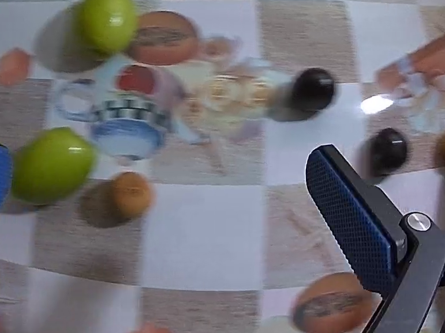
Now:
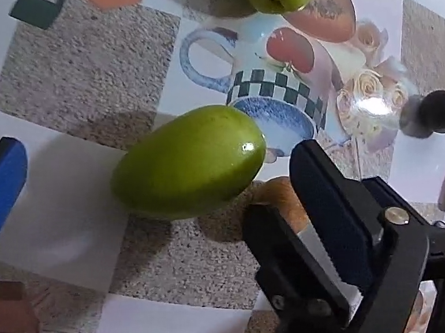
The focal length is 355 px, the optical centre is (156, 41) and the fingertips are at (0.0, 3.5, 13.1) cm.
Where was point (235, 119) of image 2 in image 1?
[60, 132]
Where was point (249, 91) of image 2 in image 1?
[104, 117]
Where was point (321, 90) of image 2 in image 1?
[166, 103]
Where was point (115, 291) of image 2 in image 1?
[35, 266]
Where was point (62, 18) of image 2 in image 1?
out of view
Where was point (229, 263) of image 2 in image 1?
[109, 243]
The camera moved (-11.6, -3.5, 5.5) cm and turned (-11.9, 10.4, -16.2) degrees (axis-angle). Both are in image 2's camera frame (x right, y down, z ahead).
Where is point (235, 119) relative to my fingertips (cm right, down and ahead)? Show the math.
Same point in image 1: (60, 132)
Lens distortion: small
With the camera's turn undone = (60, 132) rotated by (11.9, -10.4, 16.2) degrees = (-22, 20)
Shift in x = -22 - 235 = -257 px
Pixels from centre = -22 - 156 = -178 px
Depth = (focal length * move right - pixels from centre * move ahead) / shift = (355 * (-11.6) - (-178) * 5.5) / (-257) = (-4118 - (-979)) / (-257) = -3139 / (-257) = 12.2 cm
Right of the camera = (x - centre x) * depth / focal length = (235 - 156) * 12.2 / 355 = 2.7 cm
Down from the camera = (y - centre y) * depth / focal length = (119 - 41) * 12.2 / 355 = 2.7 cm
Offset = (right, down, depth) - fingertips = (2.7, 2.7, 12.2) - (0.0, 3.5, 13.1) = (2.7, -0.8, -0.9) cm
Is that point where the fingertips would close? maybe
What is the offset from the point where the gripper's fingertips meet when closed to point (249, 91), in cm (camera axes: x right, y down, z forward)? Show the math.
Same point in image 1: (104, 117)
Lens distortion: small
With the camera's turn undone = (104, 117) rotated by (11.9, -10.4, 16.2) degrees = (28, 18)
Shift in x = 28 - 249 = -221 px
Pixels from centre = 28 - 156 = -128 px
Depth = (focal length * move right - pixels from centre * move ahead) / shift = (355 * (-11.6) - (-128) * 5.5) / (-221) = (-4118 - (-704)) / (-221) = -3414 / (-221) = 15.4 cm
Right of the camera: about 4.2 cm
Down from the camera: about 2.3 cm
Offset = (right, down, depth) - fingertips = (4.2, 2.3, 15.4) - (0.0, 3.5, 13.1) = (4.2, -1.2, 2.3) cm
Is that point where the fingertips would close? no
